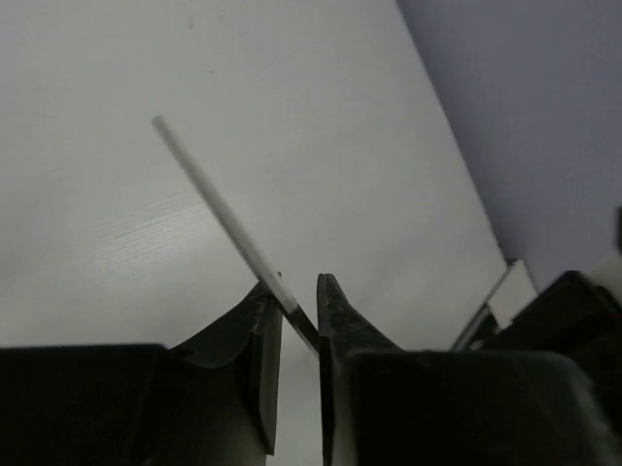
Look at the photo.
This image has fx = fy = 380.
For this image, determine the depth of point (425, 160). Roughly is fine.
619 mm

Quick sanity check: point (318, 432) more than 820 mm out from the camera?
no

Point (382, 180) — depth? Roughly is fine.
533 mm

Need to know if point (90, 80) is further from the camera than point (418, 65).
no

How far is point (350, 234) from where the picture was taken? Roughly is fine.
469 mm

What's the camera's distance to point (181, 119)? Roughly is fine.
355 mm

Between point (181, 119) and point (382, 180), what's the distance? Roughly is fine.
285 mm

